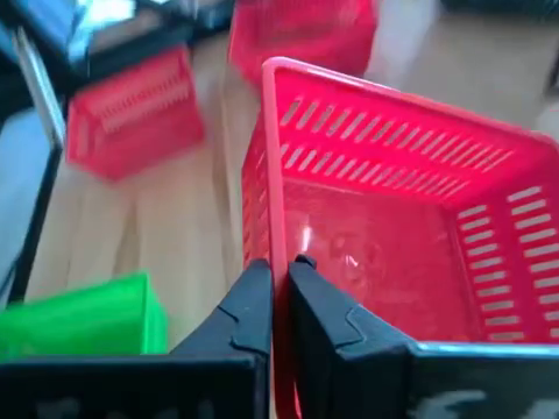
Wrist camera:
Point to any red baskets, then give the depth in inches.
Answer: <134, 111>, 18.4 inches
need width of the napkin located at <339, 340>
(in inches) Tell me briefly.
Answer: No napkin in view, so I can't say.
